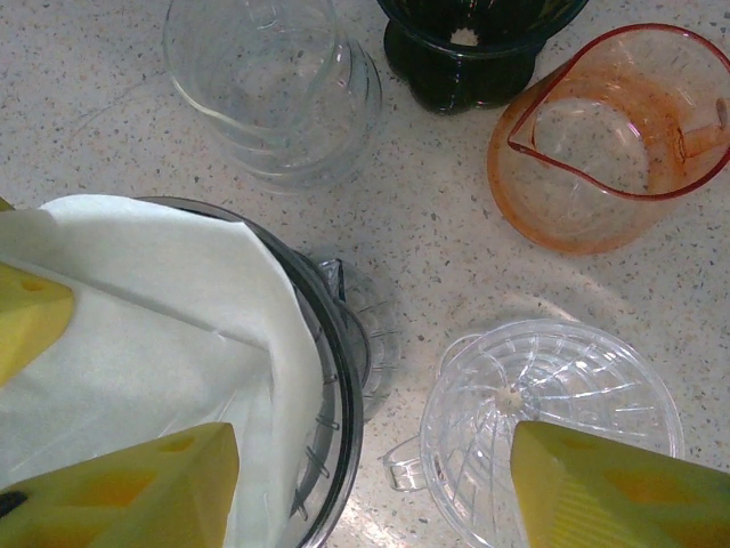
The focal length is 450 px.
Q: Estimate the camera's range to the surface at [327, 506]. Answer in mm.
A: 110 millimetres.
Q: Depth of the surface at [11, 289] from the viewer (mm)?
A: 99 millimetres.
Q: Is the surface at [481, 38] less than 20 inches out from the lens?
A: Yes.
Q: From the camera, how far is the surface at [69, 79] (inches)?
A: 12.0 inches.
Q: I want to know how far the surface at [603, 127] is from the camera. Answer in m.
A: 0.266 metres.
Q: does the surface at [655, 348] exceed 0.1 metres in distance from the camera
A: Yes.
